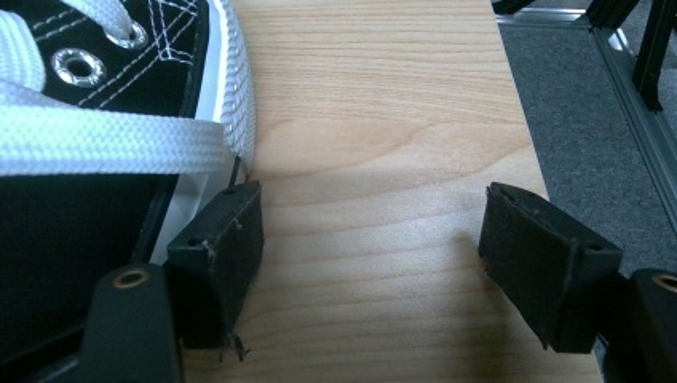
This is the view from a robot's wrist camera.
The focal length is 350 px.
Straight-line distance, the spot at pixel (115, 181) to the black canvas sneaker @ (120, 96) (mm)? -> 21
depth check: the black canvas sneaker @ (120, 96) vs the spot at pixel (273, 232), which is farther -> spot at pixel (273, 232)
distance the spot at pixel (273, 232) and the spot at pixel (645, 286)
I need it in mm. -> 90
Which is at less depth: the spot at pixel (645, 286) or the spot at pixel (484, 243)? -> spot at pixel (645, 286)
